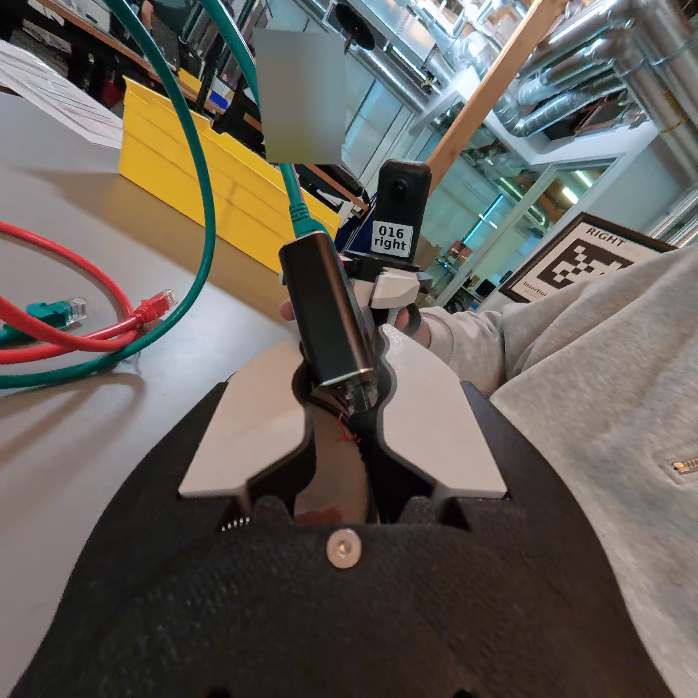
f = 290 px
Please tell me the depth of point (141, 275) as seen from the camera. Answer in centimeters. It's roughly 24.4 cm from the lens.
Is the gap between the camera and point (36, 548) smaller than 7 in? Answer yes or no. yes
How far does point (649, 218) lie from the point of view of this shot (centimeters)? 255.3 cm, roughly.
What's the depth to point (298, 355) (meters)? The depth is 0.105 m.
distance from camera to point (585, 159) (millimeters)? 2914 mm, roughly.
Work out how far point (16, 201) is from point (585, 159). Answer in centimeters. Estimated: 414.4 cm.
